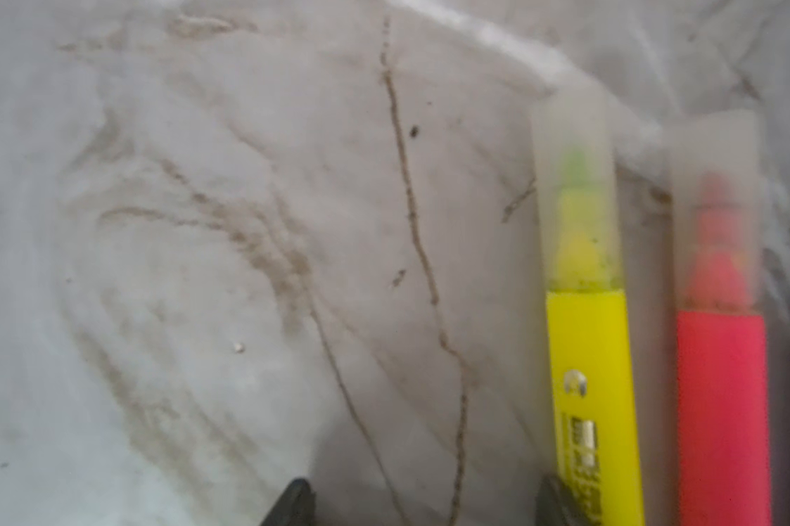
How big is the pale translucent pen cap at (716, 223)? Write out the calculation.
Physical size ≈ 4.0 cm
Edges: (714, 113), (718, 311)
Size in pixels = √((718 - 714)² + (311 - 113)²) = 198 px
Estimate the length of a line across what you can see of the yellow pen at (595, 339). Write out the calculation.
Physical size ≈ 1.5 cm
Edges: (548, 344), (628, 337)
Size in pixels = √((628 - 548)² + (344 - 337)²) = 80 px
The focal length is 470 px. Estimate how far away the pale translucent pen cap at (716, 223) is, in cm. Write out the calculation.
Distance = focal length · physical size / size in pixels = 470 · 4.0 / 198 = 9.5 cm
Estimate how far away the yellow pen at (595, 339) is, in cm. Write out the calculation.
Distance = focal length · physical size / size in pixels = 470 · 1.5 / 80 = 8.8 cm
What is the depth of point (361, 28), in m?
0.10
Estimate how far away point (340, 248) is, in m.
0.10
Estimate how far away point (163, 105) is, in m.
0.10
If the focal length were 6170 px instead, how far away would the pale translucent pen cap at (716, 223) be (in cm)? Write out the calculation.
Distance = focal length · physical size / size in pixels = 6170 · 4.0 / 198 = 124.6 cm
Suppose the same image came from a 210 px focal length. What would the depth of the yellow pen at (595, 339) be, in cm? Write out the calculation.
Distance = focal length · physical size / size in pixels = 210 · 1.5 / 80 = 3.9 cm
